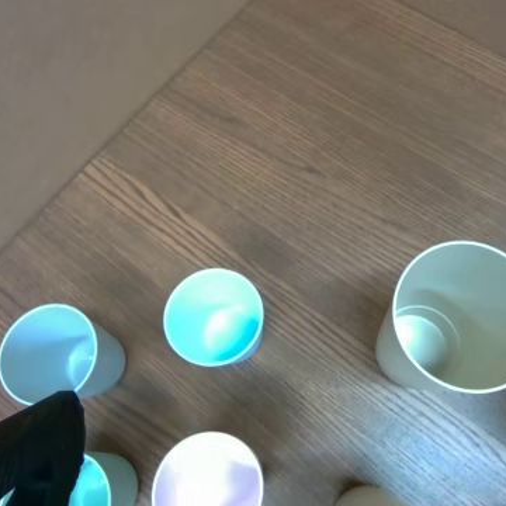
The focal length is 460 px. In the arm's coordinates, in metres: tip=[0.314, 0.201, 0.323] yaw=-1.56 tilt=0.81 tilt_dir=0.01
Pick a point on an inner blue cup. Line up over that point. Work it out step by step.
Inner blue cup: pixel (214, 307)
Where the gripper would land: (309, 420)
Gap right in the image ≈ -0.087 m
Gap up in the image ≈ 0.097 m
Image right, in the arm's axes = (cos(yaw), sin(yaw)) = (cos(-1.56), sin(-1.56)) = (0.011, -1.000)
Image up, in the arm's axes = (-sin(yaw), cos(yaw)) = (1.000, 0.011)
Move = gap right × image right + gap up × image up = -0.087 × (0.011, -1.000) + 0.097 × (1.000, 0.011) = (0.096, 0.088) m
Target = tip + move = (0.314, 0.201) + (0.096, 0.088) = (0.410, 0.289) m
Distance to move = √(0.096² + 0.088²) = 0.130 m
Lined up before moving (within 0.02 m)? 0.130 ≥ 0.02, so no
